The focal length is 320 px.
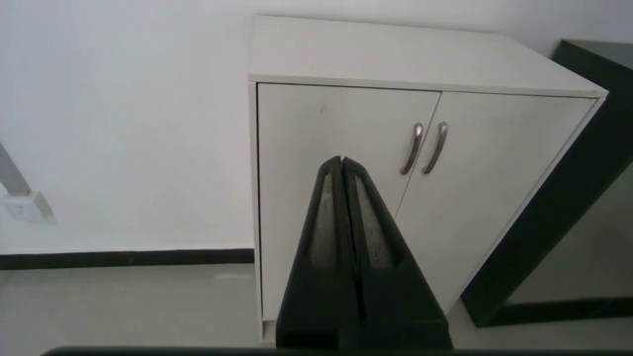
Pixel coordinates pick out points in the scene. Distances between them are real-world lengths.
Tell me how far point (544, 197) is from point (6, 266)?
5.193ft

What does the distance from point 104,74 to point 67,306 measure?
748mm

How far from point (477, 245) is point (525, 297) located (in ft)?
1.322

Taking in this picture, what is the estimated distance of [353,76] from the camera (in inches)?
16.87

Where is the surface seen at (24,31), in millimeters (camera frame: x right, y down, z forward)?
(-562, -290, 615)

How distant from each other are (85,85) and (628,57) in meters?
1.156

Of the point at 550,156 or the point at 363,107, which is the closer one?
the point at 363,107

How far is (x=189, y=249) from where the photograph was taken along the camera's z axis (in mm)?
1065

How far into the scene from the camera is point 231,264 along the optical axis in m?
1.118

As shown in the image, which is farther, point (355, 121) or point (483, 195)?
point (483, 195)

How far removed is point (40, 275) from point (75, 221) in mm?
274

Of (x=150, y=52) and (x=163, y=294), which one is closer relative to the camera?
(x=150, y=52)

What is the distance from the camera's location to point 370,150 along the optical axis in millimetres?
508

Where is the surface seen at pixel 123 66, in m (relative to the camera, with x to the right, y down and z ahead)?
(-0.408, -0.244, 0.675)

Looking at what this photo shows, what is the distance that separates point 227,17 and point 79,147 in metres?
0.498

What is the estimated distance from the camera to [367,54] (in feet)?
1.668

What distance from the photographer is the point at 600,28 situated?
741 mm

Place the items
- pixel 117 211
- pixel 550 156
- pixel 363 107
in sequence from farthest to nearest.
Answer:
pixel 117 211 > pixel 550 156 > pixel 363 107

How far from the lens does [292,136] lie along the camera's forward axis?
0.463m

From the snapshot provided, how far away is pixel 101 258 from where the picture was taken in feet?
3.408

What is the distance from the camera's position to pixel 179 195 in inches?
36.10

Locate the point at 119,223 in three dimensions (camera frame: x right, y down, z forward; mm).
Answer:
(-596, 128, 967)

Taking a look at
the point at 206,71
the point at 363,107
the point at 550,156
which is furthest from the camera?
the point at 206,71
